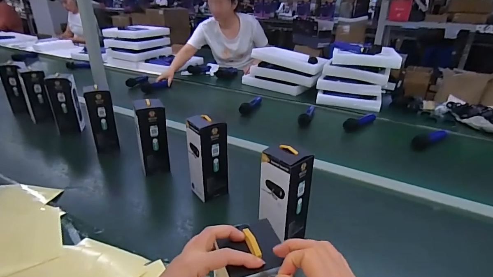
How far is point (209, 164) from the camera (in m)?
0.71
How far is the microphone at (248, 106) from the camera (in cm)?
135.6
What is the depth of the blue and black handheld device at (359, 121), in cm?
121.5
